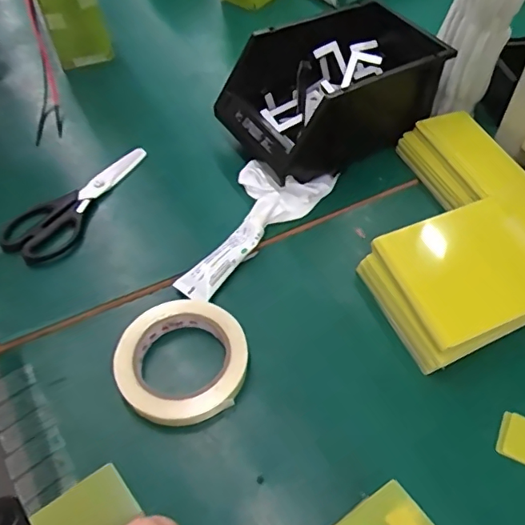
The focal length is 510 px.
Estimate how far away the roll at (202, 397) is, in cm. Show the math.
Opposite edges: (112, 362), (248, 362)
Physical span ≈ 12.4 cm
Span in pixels = 248 − 112 = 136 px
Distance from the camera = focal length × physical span / span in pixels = 510 × 12.4 / 136 = 46.5 cm
